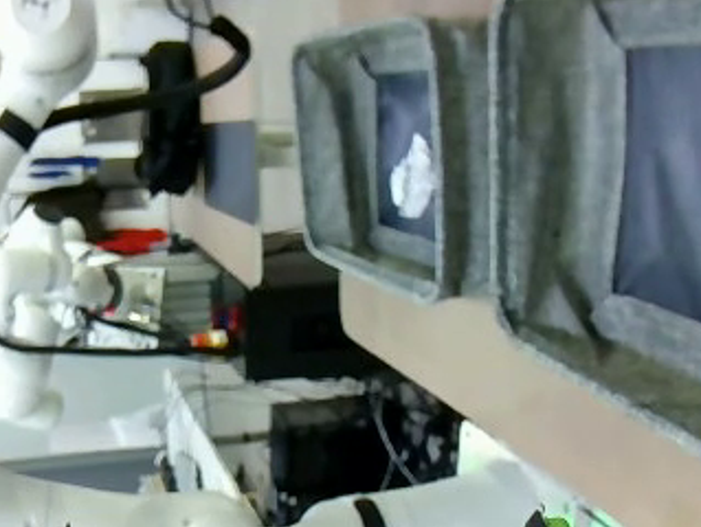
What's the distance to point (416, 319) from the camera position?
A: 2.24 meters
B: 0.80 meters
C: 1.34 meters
B

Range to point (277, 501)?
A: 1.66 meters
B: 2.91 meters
B

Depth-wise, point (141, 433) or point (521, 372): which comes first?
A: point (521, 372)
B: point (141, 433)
A

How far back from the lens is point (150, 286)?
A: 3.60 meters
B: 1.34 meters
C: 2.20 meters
C

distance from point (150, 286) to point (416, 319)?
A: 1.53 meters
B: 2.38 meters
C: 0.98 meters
A

